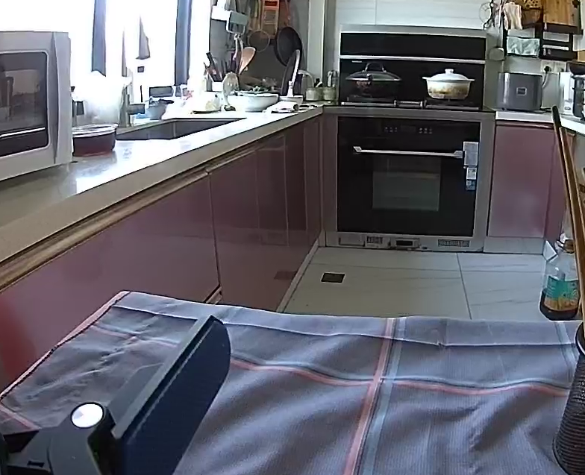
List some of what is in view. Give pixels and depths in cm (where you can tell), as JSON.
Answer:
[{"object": "cloth", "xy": [379, 435], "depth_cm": 30.5}, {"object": "oven", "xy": [413, 167], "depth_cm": 234.5}, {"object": "microwave", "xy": [10, 104]}]

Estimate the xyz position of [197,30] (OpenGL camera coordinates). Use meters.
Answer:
(-0.541, 1.032, -2.185)

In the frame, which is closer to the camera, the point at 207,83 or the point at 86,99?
the point at 86,99

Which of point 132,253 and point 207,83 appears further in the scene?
point 207,83

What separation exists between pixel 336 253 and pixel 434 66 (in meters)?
1.241

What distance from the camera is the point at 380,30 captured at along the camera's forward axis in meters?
2.535

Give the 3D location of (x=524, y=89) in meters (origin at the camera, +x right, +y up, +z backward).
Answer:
(1.212, 0.786, -2.128)

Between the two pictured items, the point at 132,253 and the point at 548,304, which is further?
the point at 548,304

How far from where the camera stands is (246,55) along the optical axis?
227.0 cm

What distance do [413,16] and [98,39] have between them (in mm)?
1922

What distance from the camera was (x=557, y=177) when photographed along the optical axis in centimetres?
210.4

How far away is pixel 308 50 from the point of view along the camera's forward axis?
2742 millimetres

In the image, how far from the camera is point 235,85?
226.1 cm

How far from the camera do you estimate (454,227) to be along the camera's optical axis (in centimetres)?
239.8

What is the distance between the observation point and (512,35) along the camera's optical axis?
2368mm

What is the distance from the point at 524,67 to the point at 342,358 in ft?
8.851

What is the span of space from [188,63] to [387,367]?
222.2cm

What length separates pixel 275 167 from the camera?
1.656 meters
